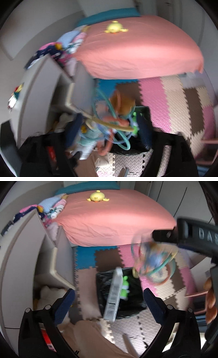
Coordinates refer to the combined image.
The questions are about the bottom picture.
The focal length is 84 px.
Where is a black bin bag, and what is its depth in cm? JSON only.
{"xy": [103, 280], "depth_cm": 69.7}
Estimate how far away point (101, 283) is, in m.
0.677
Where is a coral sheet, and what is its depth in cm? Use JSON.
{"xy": [112, 220], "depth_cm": 69.3}
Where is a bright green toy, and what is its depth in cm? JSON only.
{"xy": [124, 287], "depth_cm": 71.4}
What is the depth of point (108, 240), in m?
0.883
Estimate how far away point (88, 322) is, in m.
0.355
